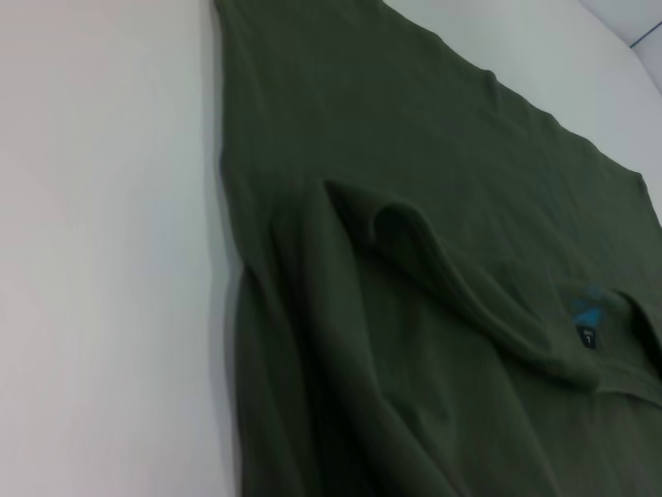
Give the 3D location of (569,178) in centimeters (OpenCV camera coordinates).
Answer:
(19.8, -5.9, 51.1)

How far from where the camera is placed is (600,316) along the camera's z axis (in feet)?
1.31

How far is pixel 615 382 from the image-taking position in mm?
366

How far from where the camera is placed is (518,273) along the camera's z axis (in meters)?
0.36

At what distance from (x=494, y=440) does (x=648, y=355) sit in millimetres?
211

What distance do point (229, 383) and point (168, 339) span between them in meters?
0.02

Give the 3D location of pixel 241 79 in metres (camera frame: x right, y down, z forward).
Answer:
(-0.038, -0.080, 0.294)

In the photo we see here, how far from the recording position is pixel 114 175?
0.22m

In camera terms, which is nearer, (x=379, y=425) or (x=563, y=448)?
(x=379, y=425)

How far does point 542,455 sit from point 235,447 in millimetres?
155

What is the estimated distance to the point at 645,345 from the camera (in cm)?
42.2

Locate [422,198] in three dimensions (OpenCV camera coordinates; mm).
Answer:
(54, -29, 344)

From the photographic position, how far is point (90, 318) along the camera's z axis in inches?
7.19

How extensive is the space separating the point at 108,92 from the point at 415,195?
16.9 centimetres

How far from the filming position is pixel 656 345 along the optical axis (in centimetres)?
42.1

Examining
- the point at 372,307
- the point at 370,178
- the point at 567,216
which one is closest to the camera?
the point at 372,307

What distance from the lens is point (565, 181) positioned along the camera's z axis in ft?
1.64

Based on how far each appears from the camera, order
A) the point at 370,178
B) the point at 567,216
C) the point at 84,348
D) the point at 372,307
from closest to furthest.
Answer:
the point at 84,348
the point at 372,307
the point at 370,178
the point at 567,216

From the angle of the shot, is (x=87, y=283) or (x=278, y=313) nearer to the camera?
(x=87, y=283)

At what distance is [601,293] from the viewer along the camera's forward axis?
1.343 feet

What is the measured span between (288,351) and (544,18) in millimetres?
685

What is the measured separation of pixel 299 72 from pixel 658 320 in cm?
29.6

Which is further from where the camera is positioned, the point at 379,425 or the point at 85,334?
the point at 379,425
